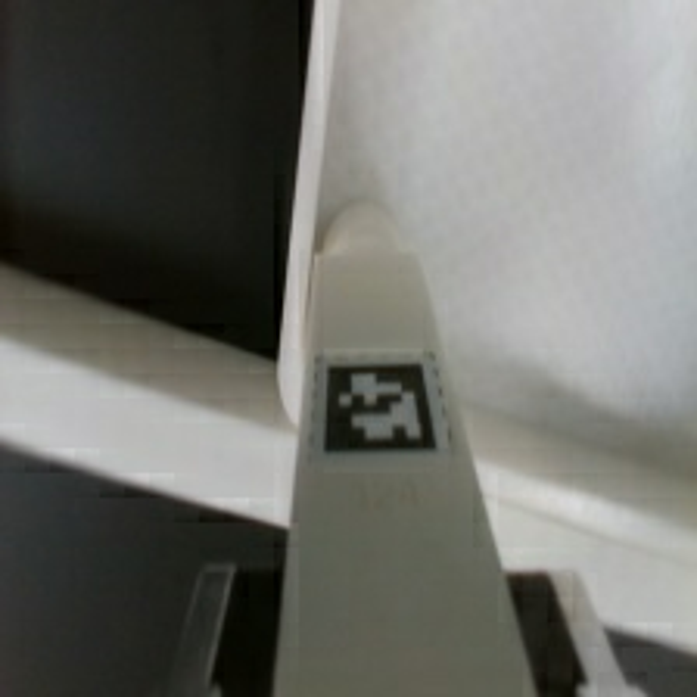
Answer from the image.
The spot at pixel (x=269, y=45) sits 0.163 metres from the camera.
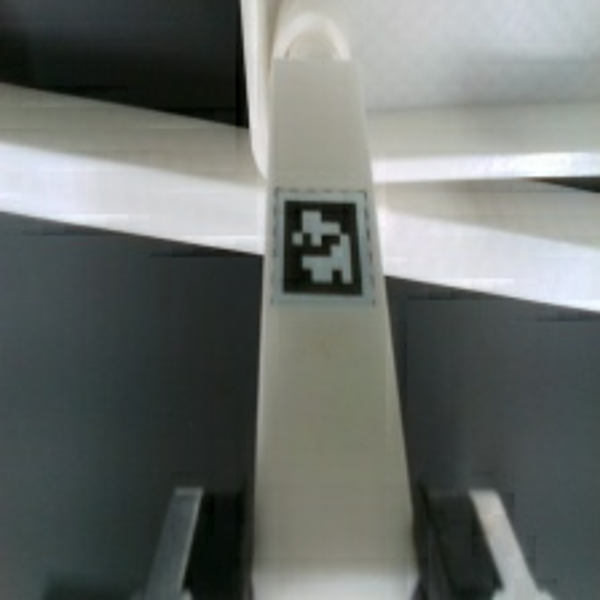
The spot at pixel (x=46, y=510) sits 0.322 metres from the camera.
